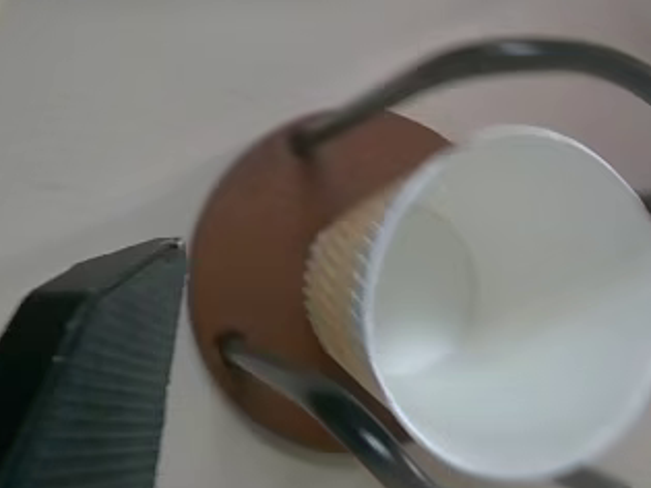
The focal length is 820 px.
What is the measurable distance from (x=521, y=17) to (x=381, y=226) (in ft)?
0.47

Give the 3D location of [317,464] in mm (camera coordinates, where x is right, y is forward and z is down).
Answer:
(-2, 252, 66)

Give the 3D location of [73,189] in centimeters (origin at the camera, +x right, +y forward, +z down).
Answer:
(-7.5, 24.6, -1.7)

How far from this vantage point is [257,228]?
0.25m

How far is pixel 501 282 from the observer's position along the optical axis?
24.0cm

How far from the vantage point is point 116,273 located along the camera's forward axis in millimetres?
83

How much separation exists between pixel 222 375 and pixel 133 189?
0.06 meters

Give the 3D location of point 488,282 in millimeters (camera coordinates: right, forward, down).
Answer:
(50, 247, 11)

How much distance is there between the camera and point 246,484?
0.812 feet

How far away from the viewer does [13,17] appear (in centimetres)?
24.5

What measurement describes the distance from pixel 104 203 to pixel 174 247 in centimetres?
15.4

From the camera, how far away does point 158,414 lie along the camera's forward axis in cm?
9.4

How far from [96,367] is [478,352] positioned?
178 millimetres

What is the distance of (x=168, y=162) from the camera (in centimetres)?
25.1

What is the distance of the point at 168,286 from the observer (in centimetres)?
9.7

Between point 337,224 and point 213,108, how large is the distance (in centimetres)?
5.5

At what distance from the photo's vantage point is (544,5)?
28.5 cm
